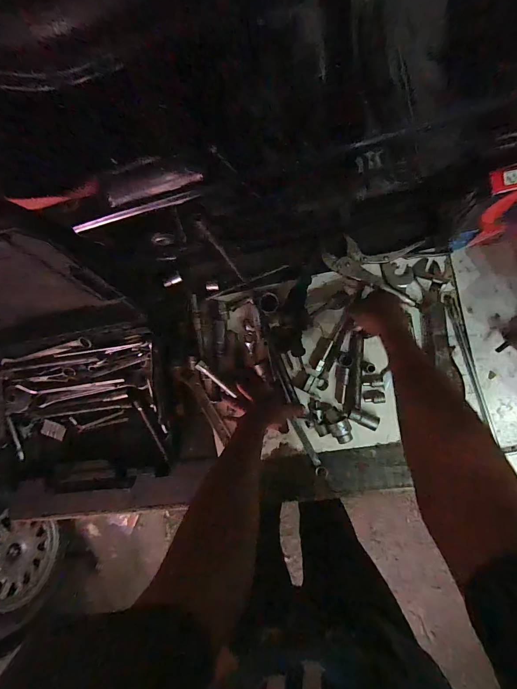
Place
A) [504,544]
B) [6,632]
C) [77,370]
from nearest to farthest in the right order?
[504,544] → [77,370] → [6,632]

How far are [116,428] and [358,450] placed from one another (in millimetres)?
520

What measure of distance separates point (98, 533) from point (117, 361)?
1335mm

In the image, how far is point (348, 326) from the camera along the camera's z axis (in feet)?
2.161

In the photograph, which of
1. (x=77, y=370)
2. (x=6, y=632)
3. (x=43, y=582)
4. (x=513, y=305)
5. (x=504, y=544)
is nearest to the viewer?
(x=504, y=544)

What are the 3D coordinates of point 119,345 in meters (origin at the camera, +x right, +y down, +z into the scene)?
(-0.305, 0.002, 0.714)

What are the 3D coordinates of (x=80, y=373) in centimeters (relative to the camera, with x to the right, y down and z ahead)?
(-39.7, 6.4, 72.2)

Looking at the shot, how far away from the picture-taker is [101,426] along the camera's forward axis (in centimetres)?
73.1

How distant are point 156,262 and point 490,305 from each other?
2.091ft

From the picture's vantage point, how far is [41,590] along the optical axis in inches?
55.25

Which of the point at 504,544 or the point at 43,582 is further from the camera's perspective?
the point at 43,582

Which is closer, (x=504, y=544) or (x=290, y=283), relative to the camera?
(x=504, y=544)

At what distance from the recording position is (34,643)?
1.350 meters

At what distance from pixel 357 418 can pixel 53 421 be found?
0.663m

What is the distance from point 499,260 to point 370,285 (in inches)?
8.99

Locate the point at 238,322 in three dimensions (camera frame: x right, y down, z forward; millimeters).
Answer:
(-44, -45, 689)

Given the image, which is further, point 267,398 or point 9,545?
point 9,545

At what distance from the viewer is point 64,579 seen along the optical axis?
5.064 ft

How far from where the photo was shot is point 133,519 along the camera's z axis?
150.7 centimetres

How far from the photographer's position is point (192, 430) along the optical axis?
697 mm

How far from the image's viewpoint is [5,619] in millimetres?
1255

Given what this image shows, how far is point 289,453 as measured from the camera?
2.246 feet

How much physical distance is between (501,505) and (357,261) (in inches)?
18.34
